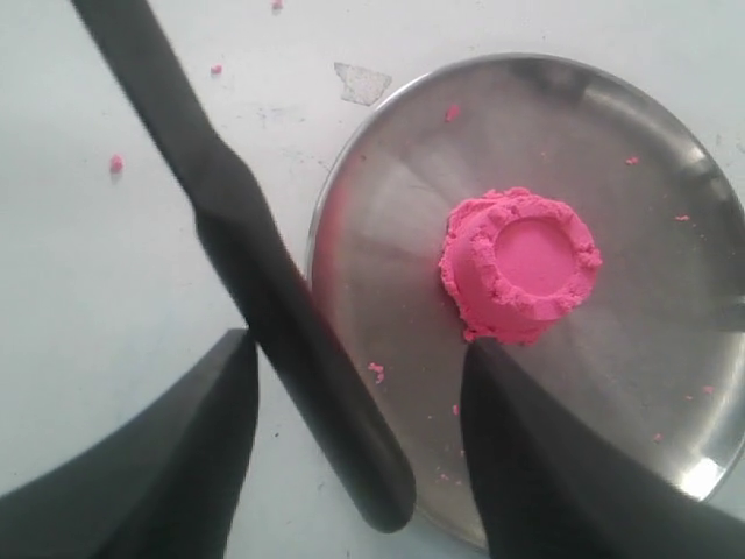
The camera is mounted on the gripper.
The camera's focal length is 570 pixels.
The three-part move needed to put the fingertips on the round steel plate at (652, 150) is 157 mm to the right, 13 mm up and 212 mm forward.
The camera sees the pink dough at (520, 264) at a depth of 255 mm.
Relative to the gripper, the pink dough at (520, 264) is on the right.
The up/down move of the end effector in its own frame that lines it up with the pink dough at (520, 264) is 23 mm down.
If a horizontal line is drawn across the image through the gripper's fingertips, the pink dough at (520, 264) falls above it.
